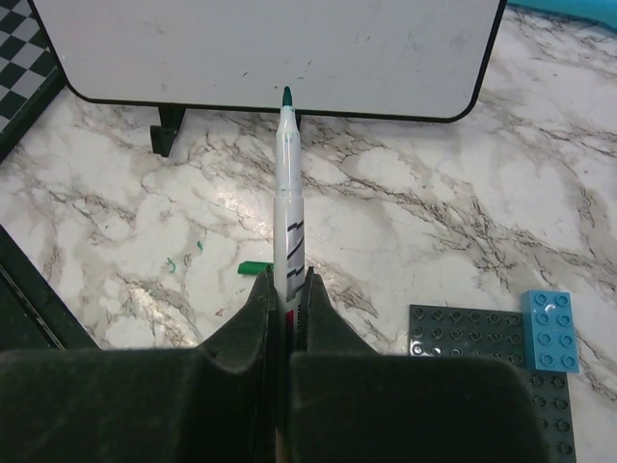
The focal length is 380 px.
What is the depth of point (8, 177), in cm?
47.0
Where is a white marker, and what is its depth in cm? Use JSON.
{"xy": [287, 200], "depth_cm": 12.0}
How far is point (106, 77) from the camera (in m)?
0.38
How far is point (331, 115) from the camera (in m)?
0.38
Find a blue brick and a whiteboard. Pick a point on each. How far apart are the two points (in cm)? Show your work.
Blue brick: at (547, 309), depth ≈ 31.0 cm
Whiteboard: at (390, 58), depth ≈ 33.2 cm
Offset across the image ≈ 25.0 cm
Depth offset = 33.2 − 31.0 = 2.2 cm
Distance = √(offset across the image² + depth offset²) = √(25.0² + 2.2²) = 25.1 cm
